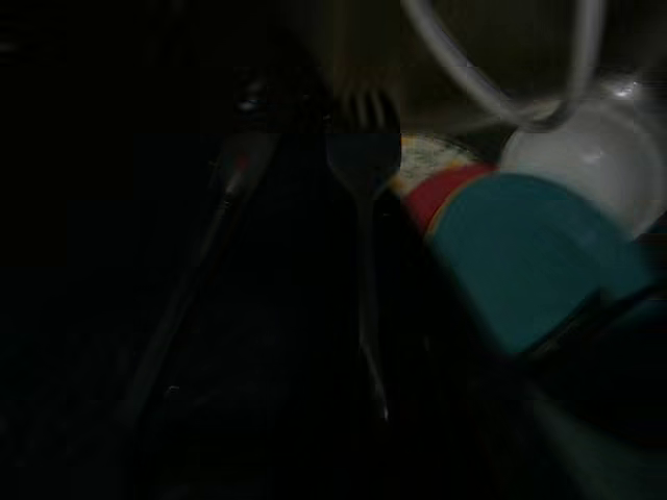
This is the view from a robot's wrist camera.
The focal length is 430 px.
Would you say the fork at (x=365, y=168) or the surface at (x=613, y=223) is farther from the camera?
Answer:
The surface at (x=613, y=223).
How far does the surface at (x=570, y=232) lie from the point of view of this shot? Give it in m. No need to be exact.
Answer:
0.40 metres.
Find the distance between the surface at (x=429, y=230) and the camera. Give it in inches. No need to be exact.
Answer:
15 inches.
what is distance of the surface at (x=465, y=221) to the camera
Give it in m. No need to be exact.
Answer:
0.39 metres.
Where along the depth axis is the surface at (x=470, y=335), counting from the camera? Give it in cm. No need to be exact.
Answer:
9 centimetres.
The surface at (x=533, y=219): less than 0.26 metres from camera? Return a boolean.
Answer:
False
